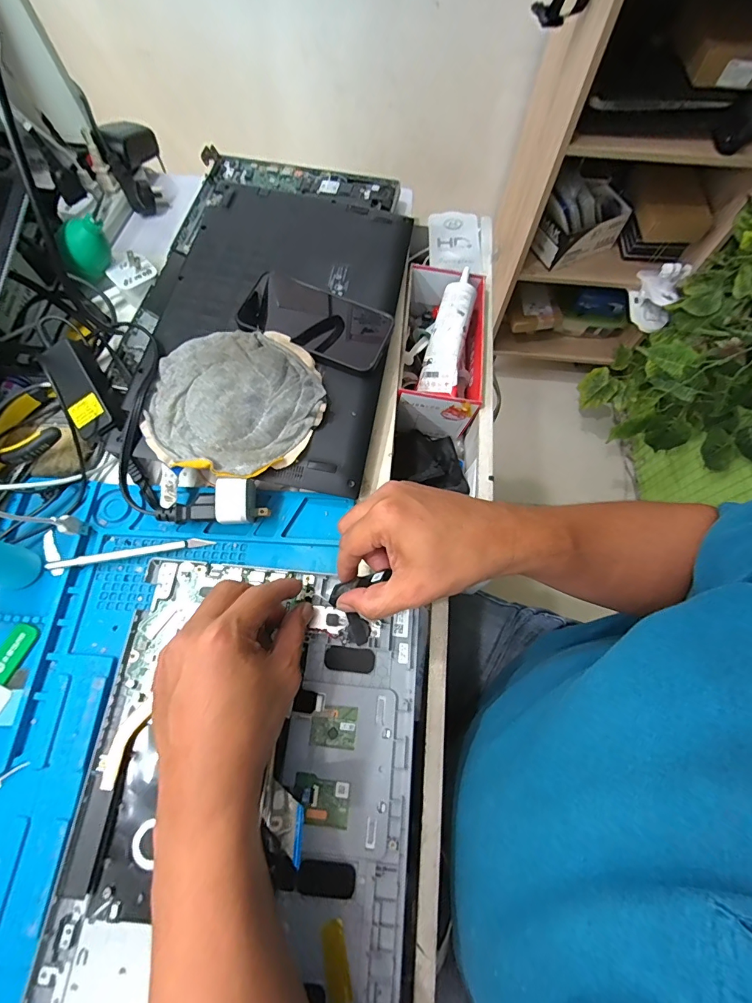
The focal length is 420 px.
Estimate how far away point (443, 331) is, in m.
0.463
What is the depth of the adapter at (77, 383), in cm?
39.6
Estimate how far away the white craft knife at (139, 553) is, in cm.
37.0
